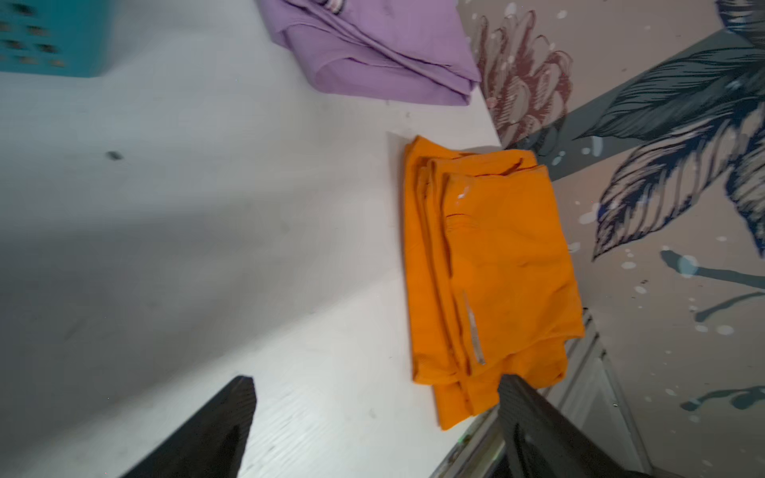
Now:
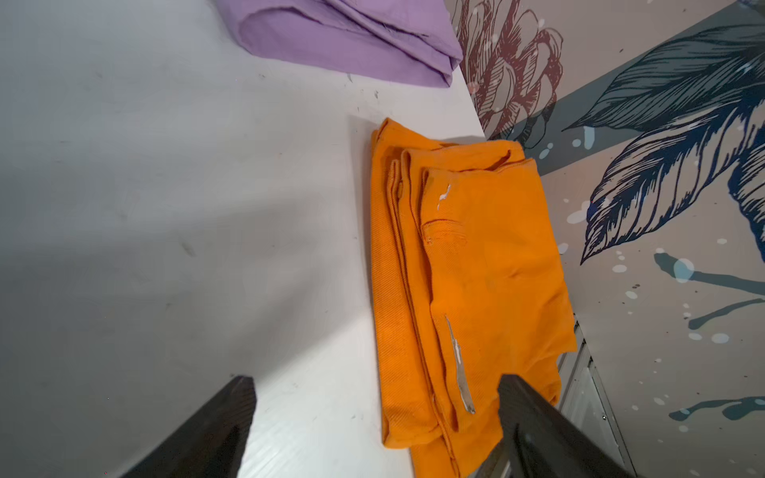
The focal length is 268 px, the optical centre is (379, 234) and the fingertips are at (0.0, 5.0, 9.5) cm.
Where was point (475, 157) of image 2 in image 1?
[490, 164]
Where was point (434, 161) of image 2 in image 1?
[455, 168]
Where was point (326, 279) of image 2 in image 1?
[369, 256]
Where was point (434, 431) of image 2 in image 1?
[452, 376]
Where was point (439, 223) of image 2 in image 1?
[457, 216]
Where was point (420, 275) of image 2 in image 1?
[442, 257]
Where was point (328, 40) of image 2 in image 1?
[373, 76]
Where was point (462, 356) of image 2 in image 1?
[475, 321]
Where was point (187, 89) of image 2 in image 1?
[280, 120]
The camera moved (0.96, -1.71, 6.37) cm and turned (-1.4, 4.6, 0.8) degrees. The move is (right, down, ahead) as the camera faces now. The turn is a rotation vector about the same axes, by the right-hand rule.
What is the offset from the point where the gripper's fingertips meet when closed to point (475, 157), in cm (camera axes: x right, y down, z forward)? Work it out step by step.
Same point in image 1: (490, 164)
Lens distortion: small, but non-square pixels can throw off triangulation
Depth ≈ 28.4 cm
Right of the camera ≈ 10.2 cm
Down from the camera ≈ -7.6 cm
Offset = (right, down, depth) − fingertips = (10.2, -7.6, 28.4) − (0.0, 5.0, 9.5) = (10.2, -12.6, 18.9) cm
Between the fingers? no
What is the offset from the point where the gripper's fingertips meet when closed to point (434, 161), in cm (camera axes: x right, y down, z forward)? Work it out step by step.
Same point in image 1: (455, 168)
Lens distortion: small
Without the rotation = (455, 168) rotated by (1.4, -4.6, -0.8) degrees = (432, 161)
Parallax in x = 432 − 434 = -2 px, too small to triangulate
Depth ≈ 23.0 cm
Right of the camera ≈ 4.8 cm
Down from the camera ≈ -5.9 cm
Offset = (right, down, depth) − fingertips = (4.8, -5.9, 23.0) − (0.0, 5.0, 9.5) = (4.8, -10.9, 13.5) cm
Between the fingers? no
